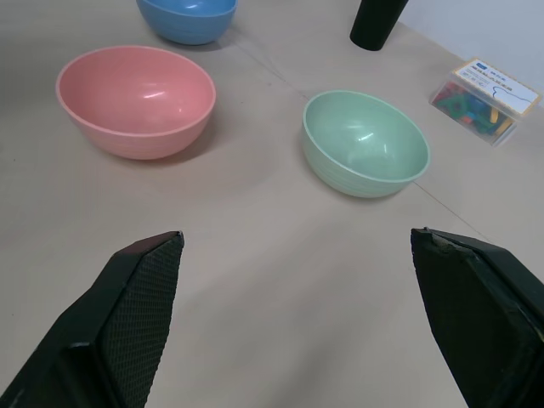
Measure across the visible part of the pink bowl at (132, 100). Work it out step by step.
Real size ≈ 12.7 cm
Endpoints: (56, 82), (207, 119)
Apparent size = √((207 - 56)² + (119 - 82)²) = 155 px
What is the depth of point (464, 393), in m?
0.073
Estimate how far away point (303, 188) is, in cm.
34.4
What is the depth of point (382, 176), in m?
0.357
